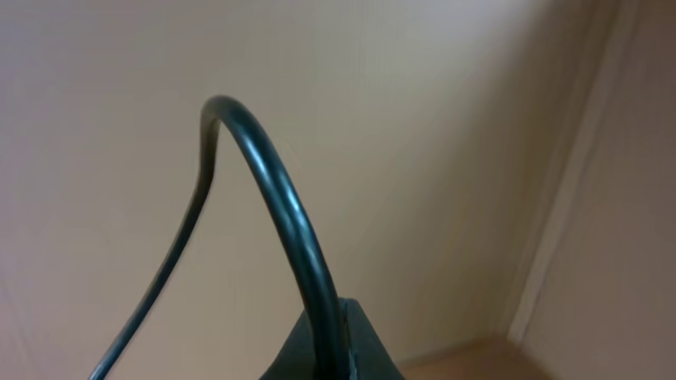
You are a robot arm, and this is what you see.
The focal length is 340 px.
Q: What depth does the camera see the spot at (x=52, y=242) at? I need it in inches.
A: roughly 13.8 in
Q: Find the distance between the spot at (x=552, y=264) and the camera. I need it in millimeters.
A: roughly 591 mm
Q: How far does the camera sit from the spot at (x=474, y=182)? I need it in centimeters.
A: roughly 49.7 cm
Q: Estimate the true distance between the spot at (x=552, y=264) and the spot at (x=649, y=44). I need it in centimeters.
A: roughly 35.3 cm
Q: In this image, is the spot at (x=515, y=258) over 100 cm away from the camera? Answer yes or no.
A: no
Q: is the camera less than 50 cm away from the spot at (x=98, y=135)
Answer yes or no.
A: yes
